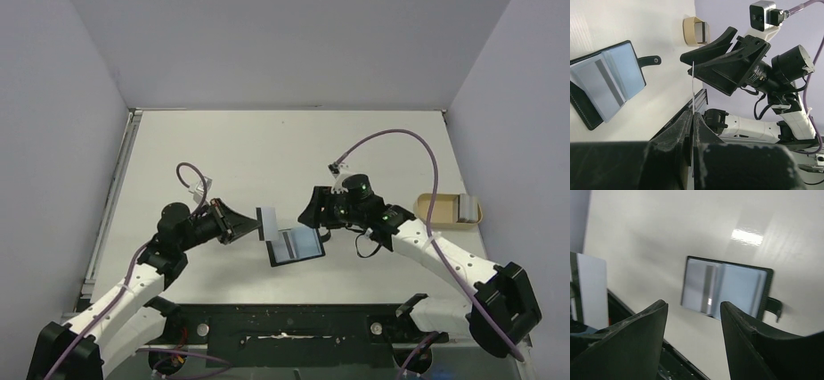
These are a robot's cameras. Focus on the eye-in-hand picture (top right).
Question: Give me the range from the camera to point <747, 63>. Reply in plain English.
Answer: About 9.6 in from the camera.

Question: So how far away from us is point <628, 60> in this picture? Reply in plain English.
Answer: About 12.0 in.

Question: Can you tell how far point <783, 17> is from the camera? Reply in plain English.
Answer: Roughly 9.8 in from the viewpoint.

Question: Please compare point <685, 57> and point <722, 106> and say which is nearer to the camera. Reply in plain English.
Answer: Point <685, 57> is nearer the lens.

